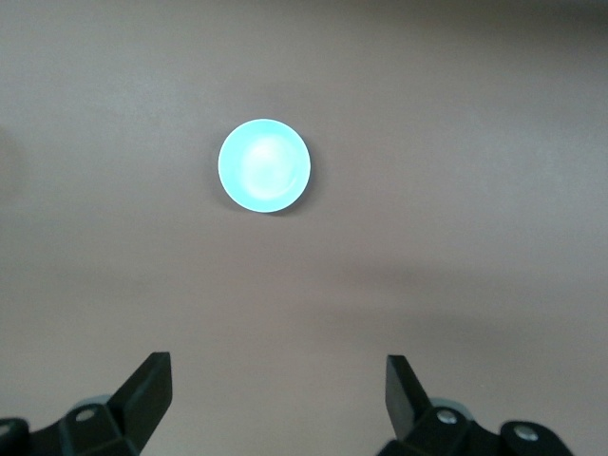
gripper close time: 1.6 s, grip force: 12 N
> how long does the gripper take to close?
The gripper close time is 1.6 s.
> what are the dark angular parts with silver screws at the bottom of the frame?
They're the fingers of the gripper.
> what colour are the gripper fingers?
Black
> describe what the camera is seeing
A round, pale cyan object sits on a plain greyish-beige surface, with two black gripper fingers visible at the bottom edge.
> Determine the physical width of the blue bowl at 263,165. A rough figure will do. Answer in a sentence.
The physical width of the blue bowl at 263,165 comes out to 12cm.
